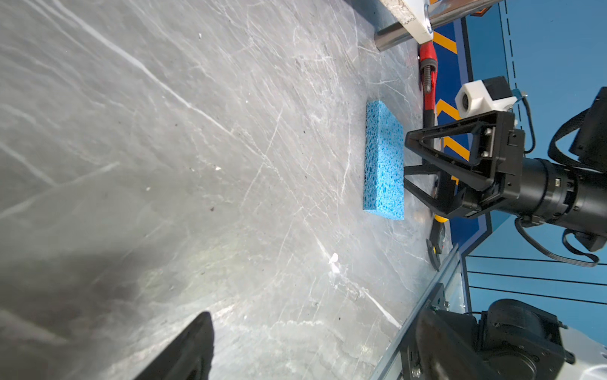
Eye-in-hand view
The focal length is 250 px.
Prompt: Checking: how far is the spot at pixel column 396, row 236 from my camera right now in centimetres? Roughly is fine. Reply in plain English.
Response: The range from the camera to the spot at pixel column 396, row 236 is 33 centimetres.

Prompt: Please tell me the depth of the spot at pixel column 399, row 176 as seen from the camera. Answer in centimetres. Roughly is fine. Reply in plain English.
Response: The camera is separated from the spot at pixel column 399, row 176 by 31 centimetres.

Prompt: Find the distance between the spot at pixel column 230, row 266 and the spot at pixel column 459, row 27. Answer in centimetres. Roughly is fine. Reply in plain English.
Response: The real-world distance between the spot at pixel column 230, row 266 and the spot at pixel column 459, row 27 is approximately 71 centimetres.

